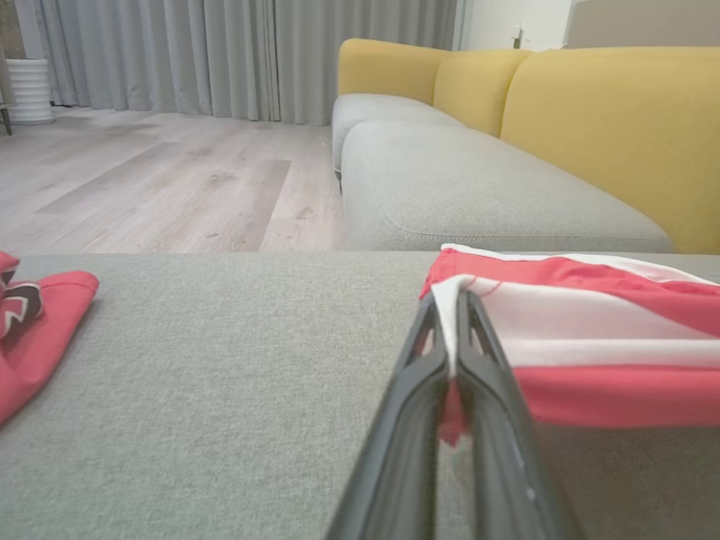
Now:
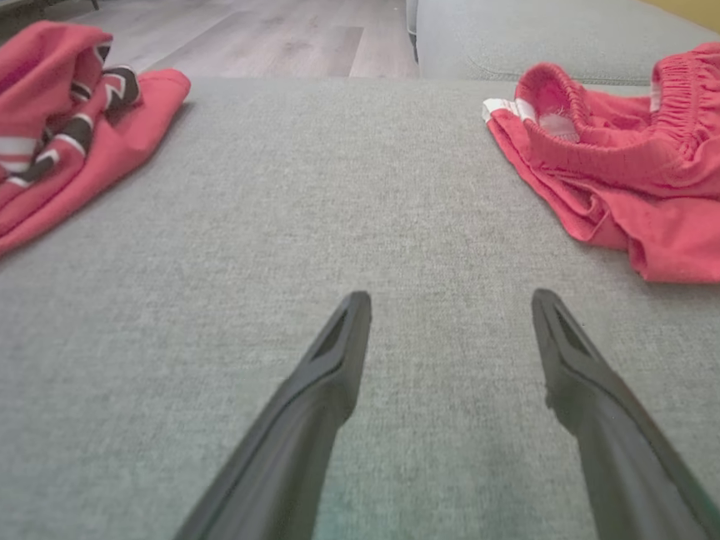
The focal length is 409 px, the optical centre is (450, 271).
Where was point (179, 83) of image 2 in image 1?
[86, 287]
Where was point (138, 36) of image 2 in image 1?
[52, 164]
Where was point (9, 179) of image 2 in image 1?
out of view
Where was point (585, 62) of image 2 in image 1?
[487, 222]
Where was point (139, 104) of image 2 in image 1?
[41, 317]
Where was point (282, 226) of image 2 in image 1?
[181, 473]
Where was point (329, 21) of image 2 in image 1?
[257, 154]
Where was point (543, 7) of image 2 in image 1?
[451, 168]
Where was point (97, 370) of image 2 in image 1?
out of view
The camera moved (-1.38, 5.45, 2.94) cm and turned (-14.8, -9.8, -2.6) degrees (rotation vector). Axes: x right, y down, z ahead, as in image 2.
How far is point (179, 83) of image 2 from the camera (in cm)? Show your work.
Match in image 1: (86, 287)
Lens distortion: too large to triangulate
Estimated depth ≈ 27.2 cm
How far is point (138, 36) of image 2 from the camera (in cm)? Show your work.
Match in image 1: (52, 164)
Lens distortion: too large to triangulate
Estimated depth ≈ 172.3 cm
